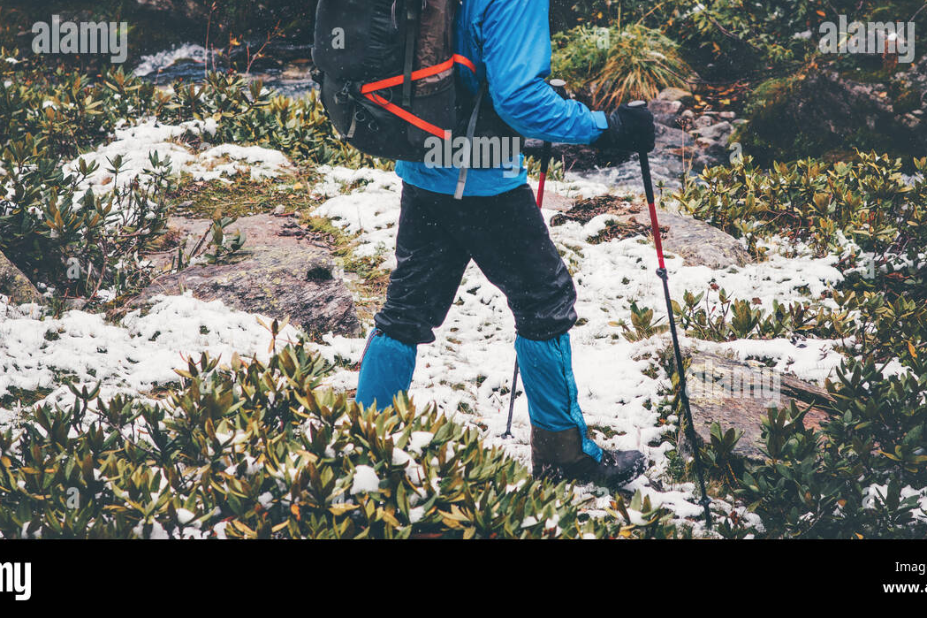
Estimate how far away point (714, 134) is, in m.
18.80
